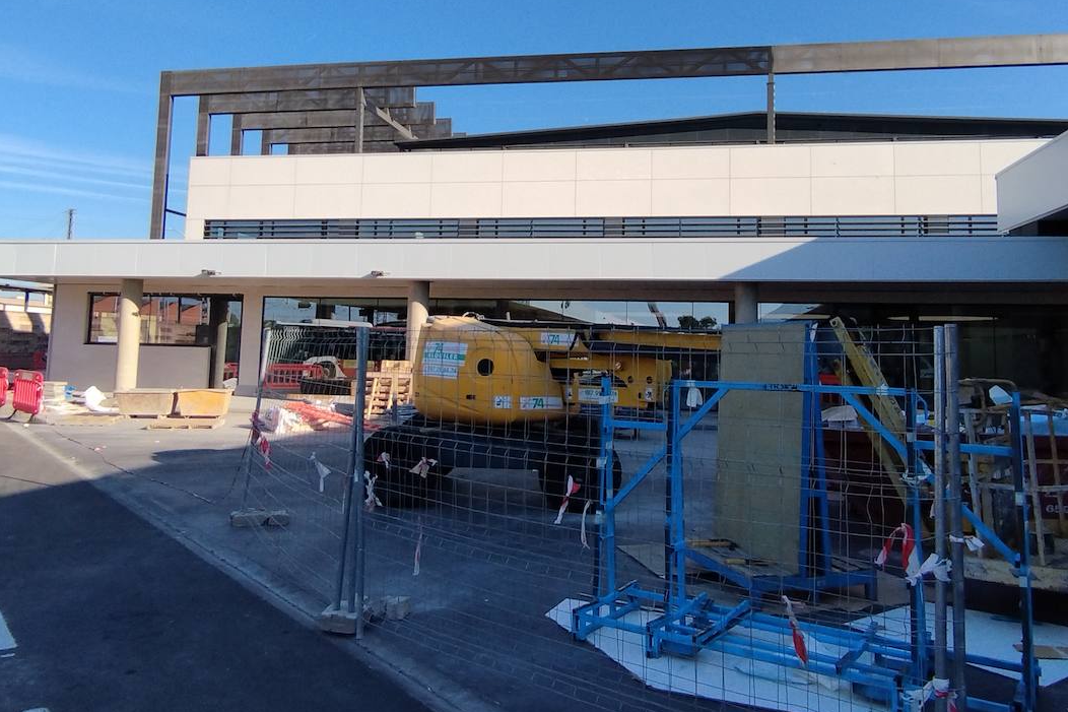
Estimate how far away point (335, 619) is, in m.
5.633
